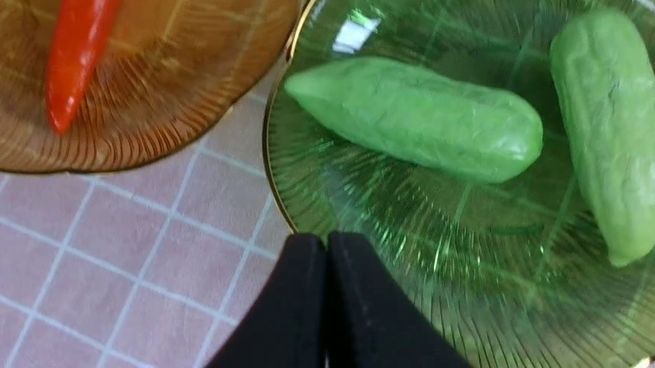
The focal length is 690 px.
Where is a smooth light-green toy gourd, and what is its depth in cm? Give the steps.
Position in the image: (455, 126)
Opposite edges: (286, 80), (541, 149)
Size in the image = √((541 − 286)² + (149 − 80)²) = 264 px
True size ≈ 13.0 cm
Depth = focal length × true size / size in the image = 690 × 13.0 / 264 = 34.0 cm
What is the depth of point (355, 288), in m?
0.09
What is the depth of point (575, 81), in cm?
34.3
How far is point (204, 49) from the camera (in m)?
0.40
